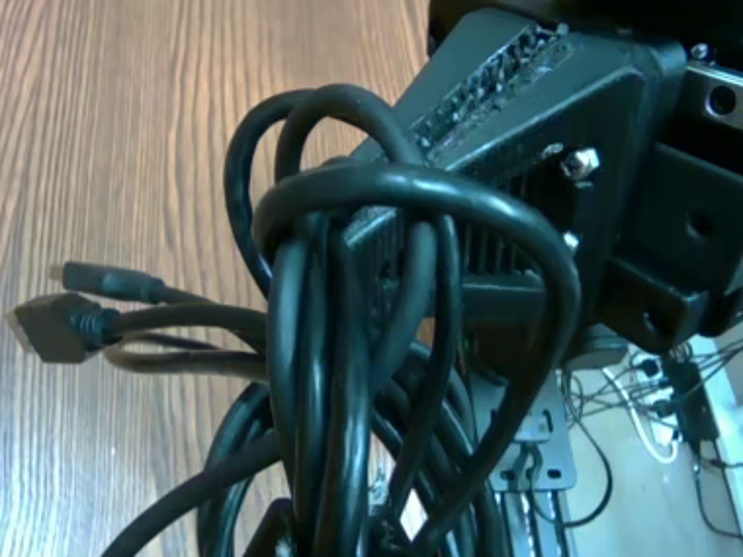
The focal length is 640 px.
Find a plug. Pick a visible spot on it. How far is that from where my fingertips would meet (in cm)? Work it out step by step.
Where the fingertips would meet: pixel (339, 535), depth ≈ 9.5 cm
Plug: pixel (59, 321), depth ≈ 13.0 cm
Forward = object depth − fingertip depth = 13.0 − 9.5 = 3.5 cm
Right of the fingertips ≈ -5.8 cm
Down from the fingertips ≈ -3.1 cm
Straight-line distance = √(forward² + right² + down²) = √(3.5² + (-5.8)² + (-3.1)²) = 7.4 cm
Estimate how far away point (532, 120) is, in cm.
12.1
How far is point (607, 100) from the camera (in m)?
0.123
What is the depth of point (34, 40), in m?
0.460
